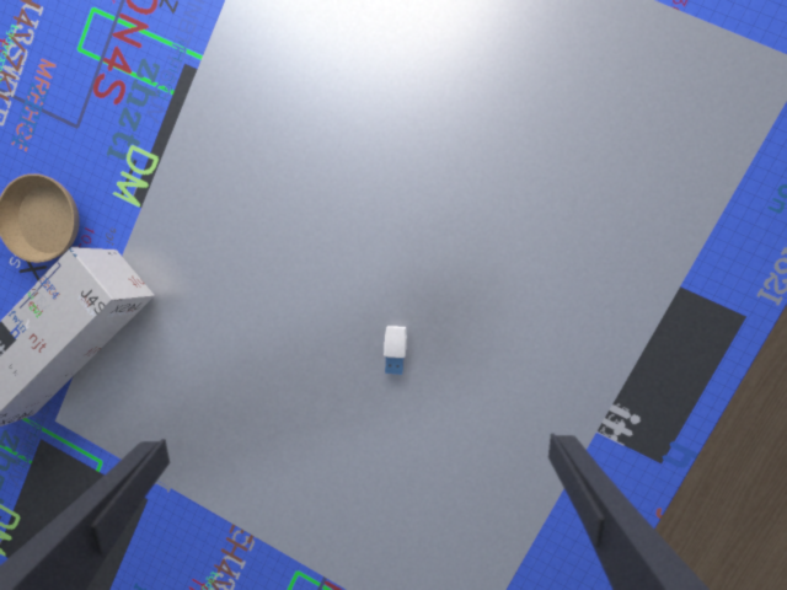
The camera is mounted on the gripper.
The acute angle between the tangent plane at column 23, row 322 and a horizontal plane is 0 degrees.
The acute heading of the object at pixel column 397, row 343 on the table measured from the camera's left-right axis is 87 degrees.
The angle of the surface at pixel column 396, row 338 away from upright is 88 degrees.
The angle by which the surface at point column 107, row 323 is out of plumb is 0 degrees.
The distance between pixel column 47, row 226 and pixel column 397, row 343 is 27.9 centimeters.
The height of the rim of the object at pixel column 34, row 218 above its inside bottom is 1.1 centimeters.
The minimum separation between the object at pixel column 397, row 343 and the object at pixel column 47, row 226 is 23.8 centimeters.
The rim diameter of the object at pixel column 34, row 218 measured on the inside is 6.1 centimeters.
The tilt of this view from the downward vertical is 8 degrees.
